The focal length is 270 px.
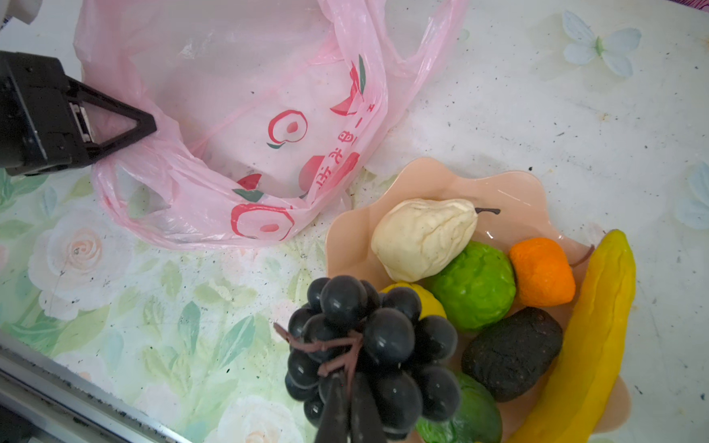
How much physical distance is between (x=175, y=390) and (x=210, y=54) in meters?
0.38

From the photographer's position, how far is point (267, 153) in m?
0.33

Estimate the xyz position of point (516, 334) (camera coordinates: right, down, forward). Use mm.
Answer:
(130, 85, 216)

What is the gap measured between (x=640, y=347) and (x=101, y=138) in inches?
21.56

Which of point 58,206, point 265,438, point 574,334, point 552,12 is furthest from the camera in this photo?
point 552,12

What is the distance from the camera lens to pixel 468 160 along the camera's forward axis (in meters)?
0.33

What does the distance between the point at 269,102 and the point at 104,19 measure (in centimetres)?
15.7

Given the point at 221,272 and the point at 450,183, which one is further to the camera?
the point at 221,272

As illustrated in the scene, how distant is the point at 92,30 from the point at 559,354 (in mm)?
446

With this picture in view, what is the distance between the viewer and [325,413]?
0.233 feet

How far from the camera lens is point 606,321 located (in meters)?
0.19

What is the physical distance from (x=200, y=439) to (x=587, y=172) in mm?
491

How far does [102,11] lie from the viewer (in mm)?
223

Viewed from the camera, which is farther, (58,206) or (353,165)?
(58,206)

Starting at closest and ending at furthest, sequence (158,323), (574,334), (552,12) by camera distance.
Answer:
(574,334) < (158,323) < (552,12)

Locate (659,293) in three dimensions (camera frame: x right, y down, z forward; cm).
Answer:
(31.9, 7.0, 28.7)

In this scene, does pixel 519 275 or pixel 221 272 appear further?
pixel 221 272

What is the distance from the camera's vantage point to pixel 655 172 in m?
0.33

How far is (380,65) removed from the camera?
26.1 cm

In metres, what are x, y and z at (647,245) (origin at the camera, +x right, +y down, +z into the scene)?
(0.319, 0.025, 0.302)

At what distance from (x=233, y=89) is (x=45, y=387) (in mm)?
363

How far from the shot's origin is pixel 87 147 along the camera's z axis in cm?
21.8

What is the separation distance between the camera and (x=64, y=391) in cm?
25.7
